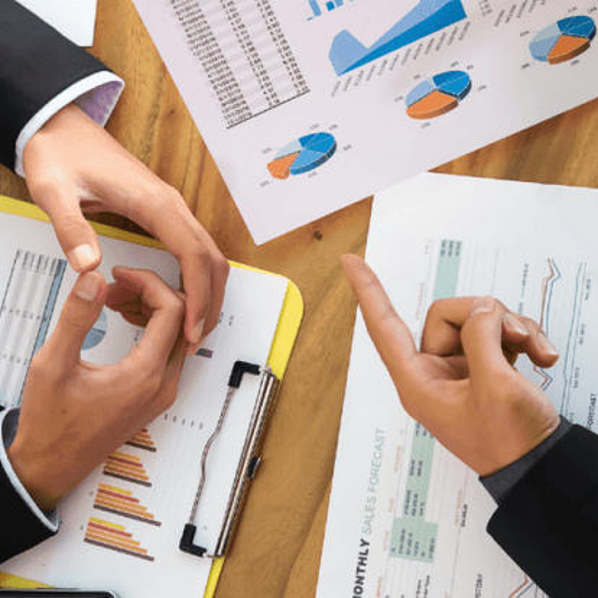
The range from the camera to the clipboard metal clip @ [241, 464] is 46.2 centimeters.
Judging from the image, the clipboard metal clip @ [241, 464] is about 11.5 centimeters long.
